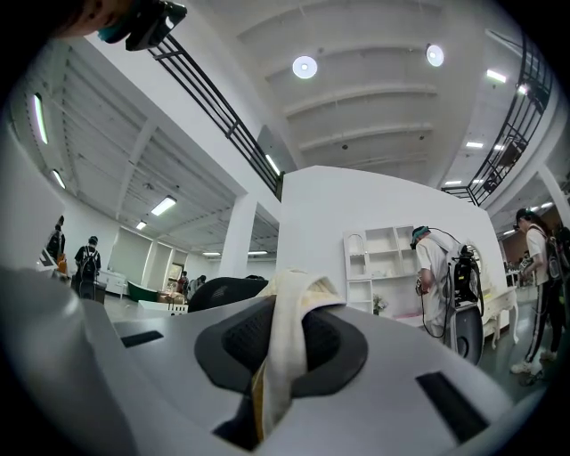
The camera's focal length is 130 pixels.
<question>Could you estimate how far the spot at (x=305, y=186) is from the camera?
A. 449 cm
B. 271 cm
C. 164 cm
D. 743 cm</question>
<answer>B</answer>
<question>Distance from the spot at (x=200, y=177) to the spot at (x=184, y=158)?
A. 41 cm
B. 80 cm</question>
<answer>A</answer>
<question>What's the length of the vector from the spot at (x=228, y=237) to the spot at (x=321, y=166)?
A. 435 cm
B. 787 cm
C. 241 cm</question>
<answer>C</answer>
